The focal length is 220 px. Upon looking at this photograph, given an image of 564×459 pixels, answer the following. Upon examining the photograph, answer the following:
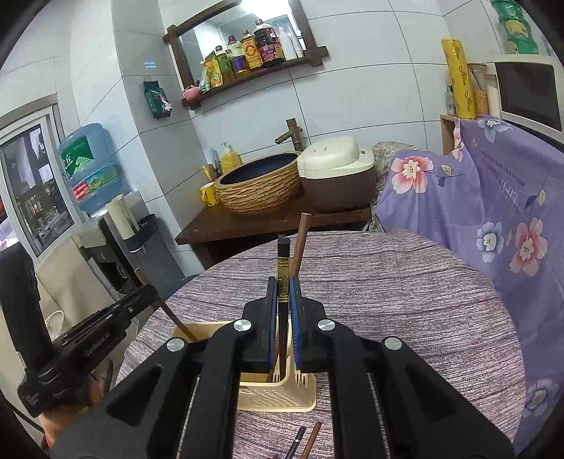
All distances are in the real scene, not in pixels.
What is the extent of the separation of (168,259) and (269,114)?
2.924ft

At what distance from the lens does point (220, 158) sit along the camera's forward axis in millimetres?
1117

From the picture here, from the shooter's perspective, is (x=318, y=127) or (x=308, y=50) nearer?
(x=308, y=50)

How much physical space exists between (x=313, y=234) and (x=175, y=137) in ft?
2.787

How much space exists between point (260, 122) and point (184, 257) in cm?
78.2

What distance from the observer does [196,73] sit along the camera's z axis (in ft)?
2.947

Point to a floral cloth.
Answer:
[494,198]

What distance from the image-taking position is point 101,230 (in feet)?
2.138

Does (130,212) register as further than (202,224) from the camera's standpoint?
No

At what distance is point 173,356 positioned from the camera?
0.183 feet

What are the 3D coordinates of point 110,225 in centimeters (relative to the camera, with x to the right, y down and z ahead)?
(-71.0, -1.0, 68.6)

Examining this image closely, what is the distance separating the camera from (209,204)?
108.0 centimetres

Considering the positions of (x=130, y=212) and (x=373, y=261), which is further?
(x=130, y=212)

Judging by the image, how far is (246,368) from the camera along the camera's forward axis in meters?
0.062

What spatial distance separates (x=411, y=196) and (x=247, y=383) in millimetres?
603

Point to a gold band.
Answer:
[283,261]

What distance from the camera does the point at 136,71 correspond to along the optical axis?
62.5cm

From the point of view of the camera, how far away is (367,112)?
2.810ft

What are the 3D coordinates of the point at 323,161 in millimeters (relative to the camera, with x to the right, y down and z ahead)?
(108, -178, 560)
